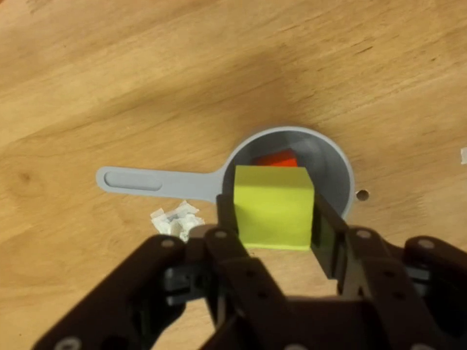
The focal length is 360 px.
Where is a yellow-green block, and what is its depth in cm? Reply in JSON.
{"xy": [273, 188], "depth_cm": 15.4}
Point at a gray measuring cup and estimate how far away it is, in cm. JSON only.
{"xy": [200, 186], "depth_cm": 23.5}
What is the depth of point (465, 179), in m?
0.275
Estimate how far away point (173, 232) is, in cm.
31.1
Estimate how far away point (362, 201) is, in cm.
28.9
